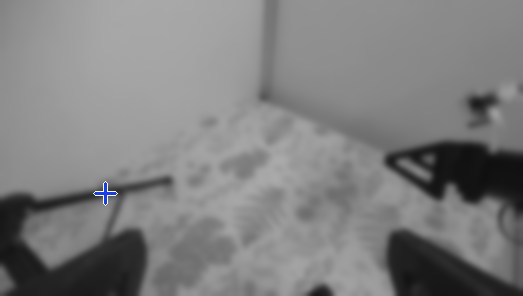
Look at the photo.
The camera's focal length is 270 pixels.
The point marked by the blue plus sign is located 352 mm from the end effector's fingertips.
